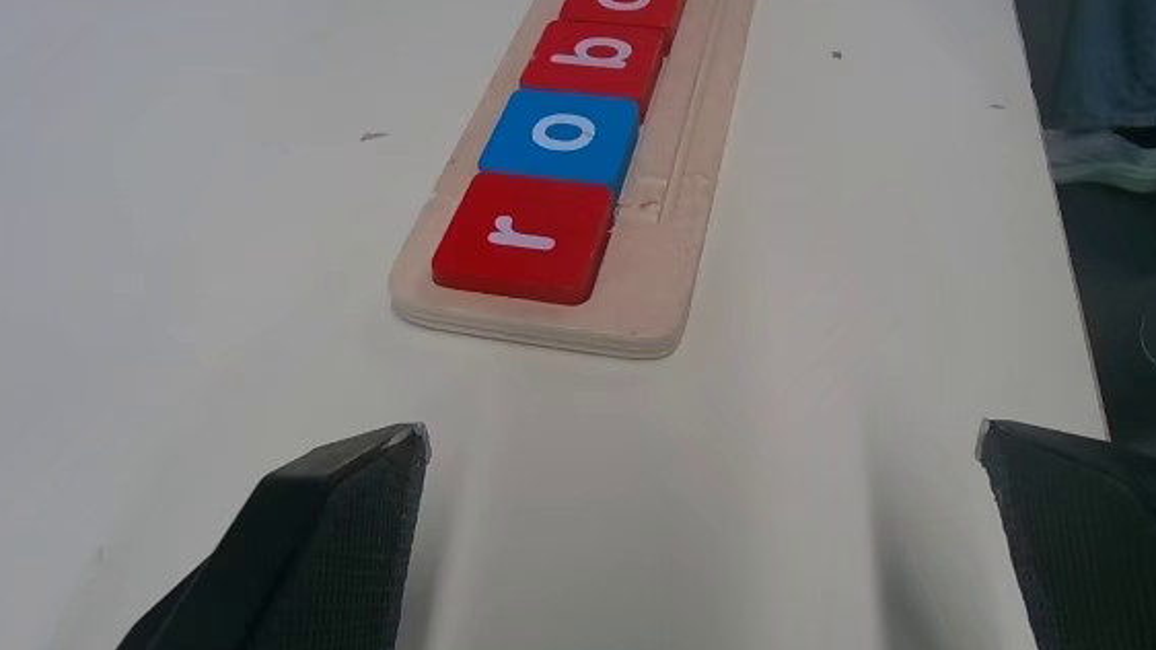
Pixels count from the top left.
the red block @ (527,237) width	34 millimeters
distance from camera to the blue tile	195 millimeters
